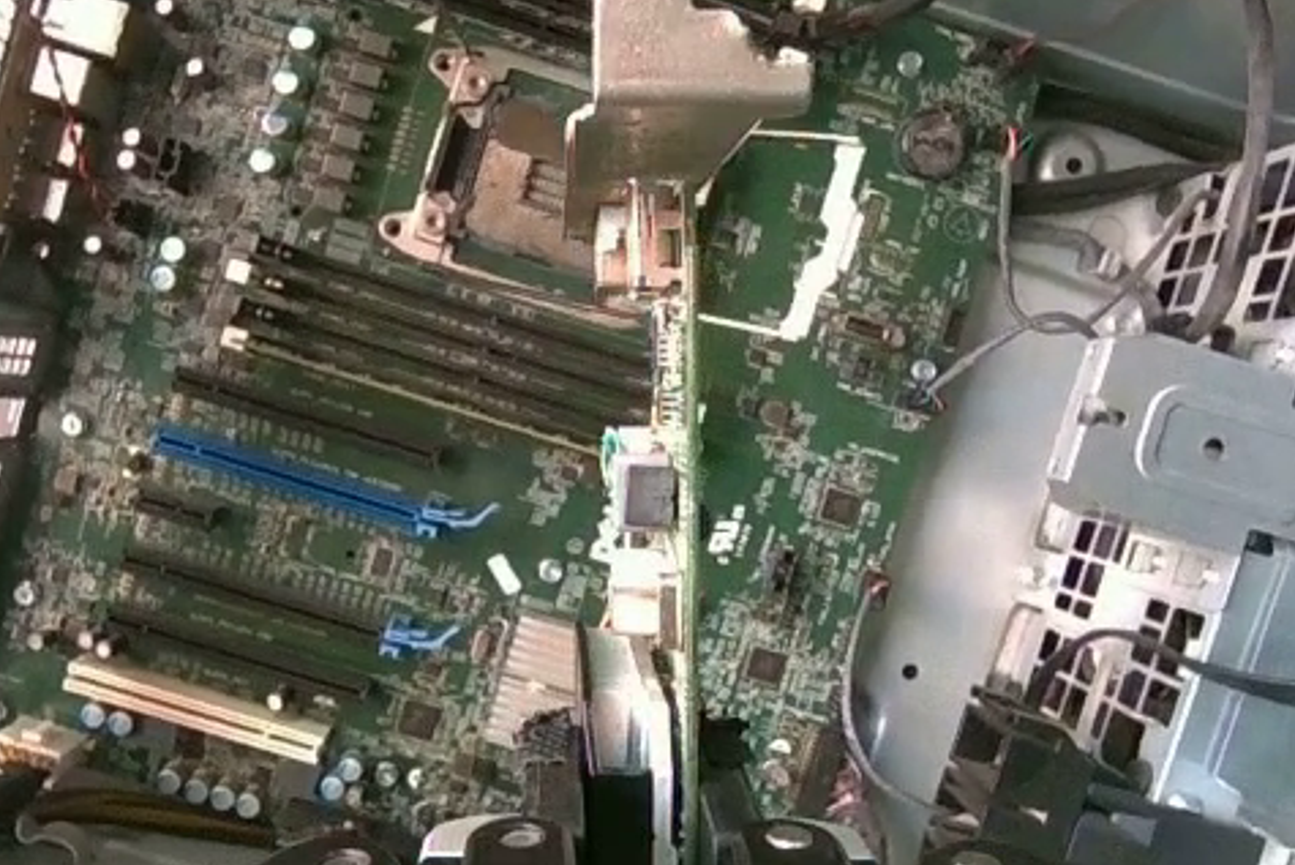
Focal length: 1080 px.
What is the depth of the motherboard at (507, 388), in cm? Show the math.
True size ≈ 28.9 cm
Edge pixels: (61, 267), (909, 497)
Apparent size = sqrt((909 - 61)^2 + (497 - 267)^2) = 879 px
Distance from the camera = focal length * true size / apparent size = 1080 * 28.9 / 879 = 35.5 cm
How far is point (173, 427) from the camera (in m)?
0.351
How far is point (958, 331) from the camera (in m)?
0.356
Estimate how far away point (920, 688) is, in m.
0.378
